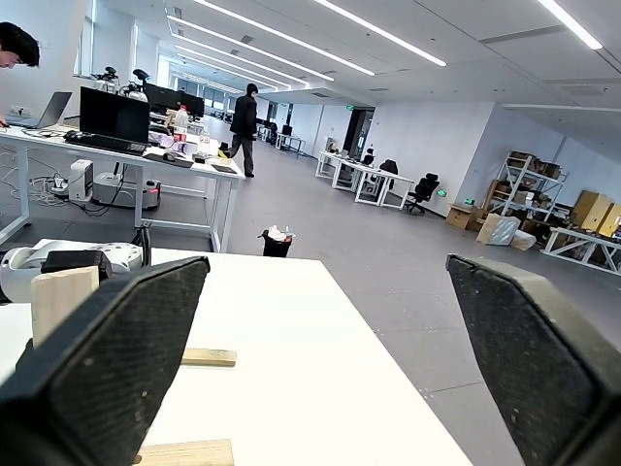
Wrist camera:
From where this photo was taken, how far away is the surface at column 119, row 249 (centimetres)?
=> That's 33 cm.
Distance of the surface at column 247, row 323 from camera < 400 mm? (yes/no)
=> No.
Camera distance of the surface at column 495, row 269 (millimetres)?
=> It's 74 mm away.
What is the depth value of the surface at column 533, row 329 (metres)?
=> I'd estimate 0.06 m.
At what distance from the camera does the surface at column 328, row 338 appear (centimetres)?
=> Close to 62 cm.
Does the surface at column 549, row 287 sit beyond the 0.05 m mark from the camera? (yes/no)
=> Yes.
